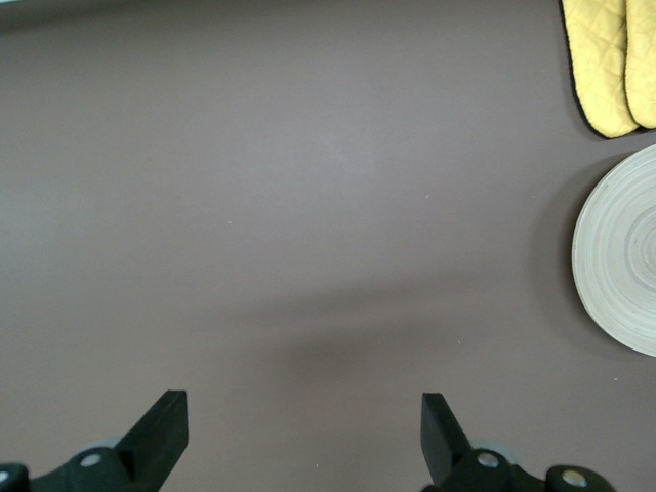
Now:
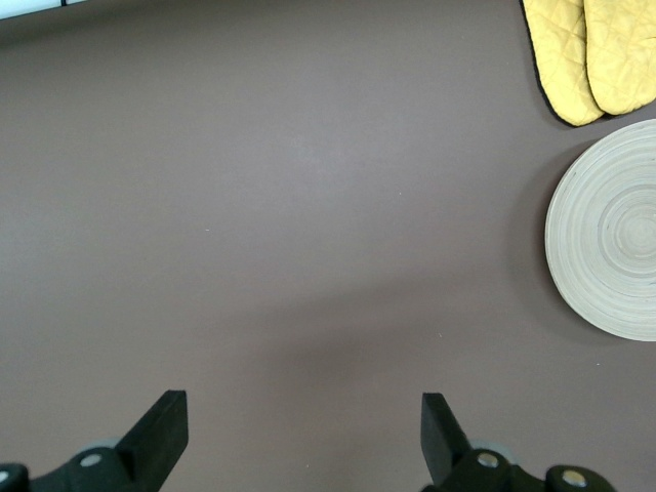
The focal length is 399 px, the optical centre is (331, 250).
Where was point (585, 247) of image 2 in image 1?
[612, 260]
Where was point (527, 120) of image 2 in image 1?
[560, 129]
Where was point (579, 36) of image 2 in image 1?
[619, 47]
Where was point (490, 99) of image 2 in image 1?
[524, 106]
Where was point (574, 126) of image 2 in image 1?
[607, 138]
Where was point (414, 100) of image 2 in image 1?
[447, 103]
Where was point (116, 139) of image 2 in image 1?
[142, 126]
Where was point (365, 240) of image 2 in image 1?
[389, 241]
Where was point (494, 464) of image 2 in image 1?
on the gripper
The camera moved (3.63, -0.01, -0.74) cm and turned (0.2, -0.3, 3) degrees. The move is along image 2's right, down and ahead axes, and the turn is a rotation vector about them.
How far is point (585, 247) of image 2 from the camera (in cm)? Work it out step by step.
Same point in image 1: (612, 260)
Lens distortion: small
Corrected for the turn = (612, 260) rotated by (-0.2, 0.3, -3) degrees = (615, 247)
Shift in x = 615 - 585 = 30 px
Pixels from centre = 615 - 331 = 284 px
Depth = (focal length · move right - pixels from centre · move ahead) / shift = (399 · 3.63 - 284 · (-0.74)) / 30 = (1448.37 - (-210.16)) / 30 = 1658.53 / 30 = 55.3 cm
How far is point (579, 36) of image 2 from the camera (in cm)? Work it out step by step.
Same point in image 1: (619, 47)
Lens distortion: small
Corrected for the turn = (619, 47) rotated by (-0.2, 0.3, -3) degrees = (611, 33)
Shift in x = 611 - 579 = 32 px
Pixels from centre = 611 - 331 = 280 px
Depth = (focal length · move right - pixels from centre · move ahead) / shift = (399 · 3.63 - 280 · (-0.74)) / 32 = (1448.37 - (-207.2)) / 32 = 1655.57 / 32 = 51.7 cm
